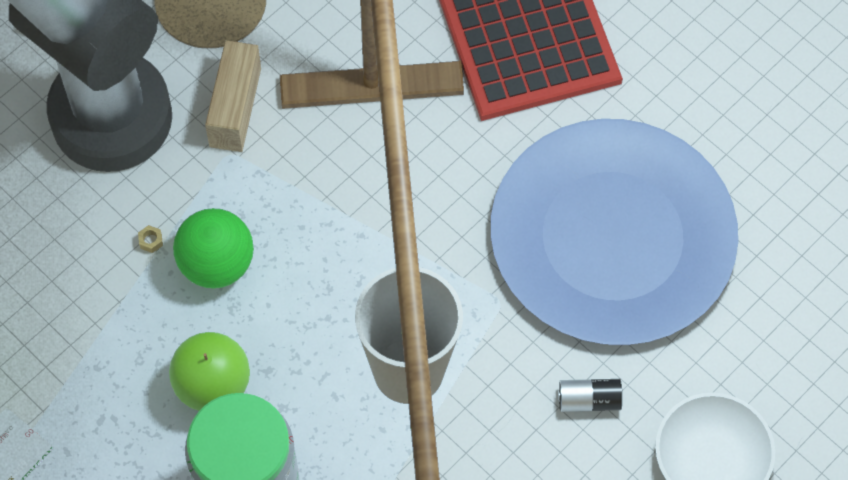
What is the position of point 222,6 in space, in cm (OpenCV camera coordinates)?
(-18.0, -20.9, 183.5)

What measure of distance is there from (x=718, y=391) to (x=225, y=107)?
1.571 ft

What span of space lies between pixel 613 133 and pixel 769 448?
1.016ft

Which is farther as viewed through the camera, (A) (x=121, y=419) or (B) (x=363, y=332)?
(A) (x=121, y=419)

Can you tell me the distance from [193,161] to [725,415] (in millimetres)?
504

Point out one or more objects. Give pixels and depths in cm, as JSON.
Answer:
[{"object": "ball", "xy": [213, 248], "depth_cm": 167.4}, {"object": "cup", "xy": [387, 332], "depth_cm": 140.1}]

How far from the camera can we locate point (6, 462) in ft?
5.46

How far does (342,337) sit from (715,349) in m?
0.31

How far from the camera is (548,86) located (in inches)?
70.62

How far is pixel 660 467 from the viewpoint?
1641 millimetres

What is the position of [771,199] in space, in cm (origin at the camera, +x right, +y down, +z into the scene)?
(29.9, -3.5, 176.7)

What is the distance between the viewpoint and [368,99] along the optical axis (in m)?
1.79

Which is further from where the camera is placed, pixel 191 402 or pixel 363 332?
pixel 191 402

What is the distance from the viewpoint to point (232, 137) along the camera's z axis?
1756mm

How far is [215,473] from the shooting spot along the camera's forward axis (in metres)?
1.54

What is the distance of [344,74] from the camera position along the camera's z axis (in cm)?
179.9

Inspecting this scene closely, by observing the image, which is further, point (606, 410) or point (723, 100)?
point (723, 100)

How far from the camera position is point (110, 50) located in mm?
1605
